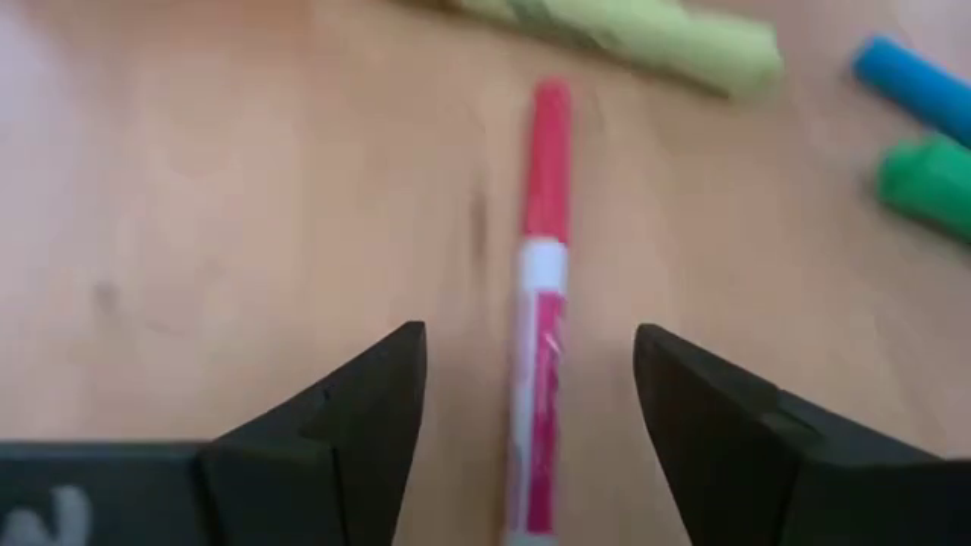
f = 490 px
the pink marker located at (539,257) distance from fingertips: 3 cm
